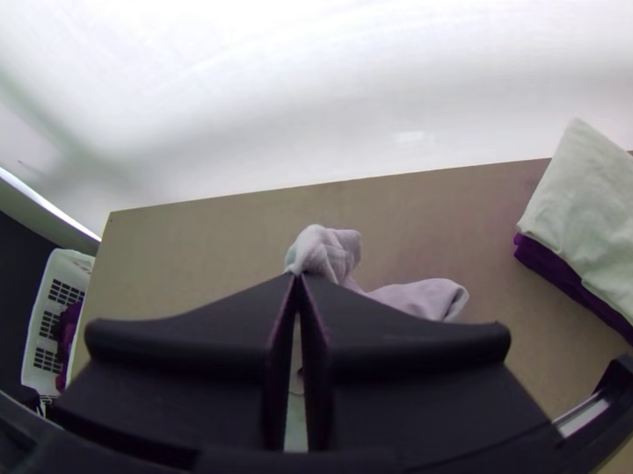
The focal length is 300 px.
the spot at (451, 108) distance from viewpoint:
37 centimetres
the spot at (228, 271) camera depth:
46 centimetres
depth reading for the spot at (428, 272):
36 centimetres
